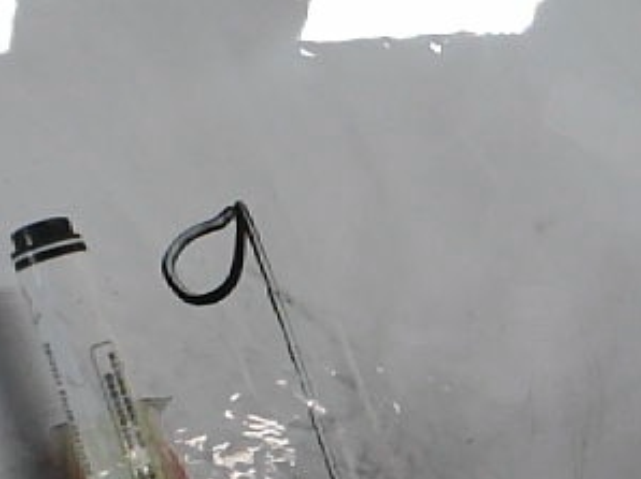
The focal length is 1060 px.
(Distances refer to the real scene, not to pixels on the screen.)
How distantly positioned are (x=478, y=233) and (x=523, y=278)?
27 millimetres

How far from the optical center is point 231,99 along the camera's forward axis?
30.5 centimetres

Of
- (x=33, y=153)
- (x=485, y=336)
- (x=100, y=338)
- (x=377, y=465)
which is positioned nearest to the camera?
(x=100, y=338)

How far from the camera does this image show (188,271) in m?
0.274

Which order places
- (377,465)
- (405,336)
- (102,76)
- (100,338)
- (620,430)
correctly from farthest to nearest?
(620,430) > (405,336) > (377,465) > (102,76) > (100,338)

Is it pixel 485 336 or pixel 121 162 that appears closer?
pixel 121 162

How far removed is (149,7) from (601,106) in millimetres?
234

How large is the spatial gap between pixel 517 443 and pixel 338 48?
142 millimetres

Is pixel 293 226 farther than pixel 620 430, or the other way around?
pixel 620 430

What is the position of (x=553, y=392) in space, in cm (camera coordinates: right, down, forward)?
(8.2, 5.3, 37.1)

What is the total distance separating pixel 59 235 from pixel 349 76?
147mm

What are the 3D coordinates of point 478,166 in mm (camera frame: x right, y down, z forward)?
(57, -26, 382)

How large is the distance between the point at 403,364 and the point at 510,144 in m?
0.119

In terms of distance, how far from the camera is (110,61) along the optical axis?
0.916ft

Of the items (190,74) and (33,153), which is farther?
(190,74)

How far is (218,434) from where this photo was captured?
26.5cm

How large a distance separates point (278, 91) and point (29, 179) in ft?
0.306

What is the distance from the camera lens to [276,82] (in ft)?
1.048

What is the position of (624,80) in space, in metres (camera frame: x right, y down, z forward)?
(0.136, -0.071, 0.479)

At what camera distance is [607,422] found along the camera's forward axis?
1.276 feet

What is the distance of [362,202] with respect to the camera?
0.330m

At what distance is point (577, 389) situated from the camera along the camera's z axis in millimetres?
382

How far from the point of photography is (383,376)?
312mm
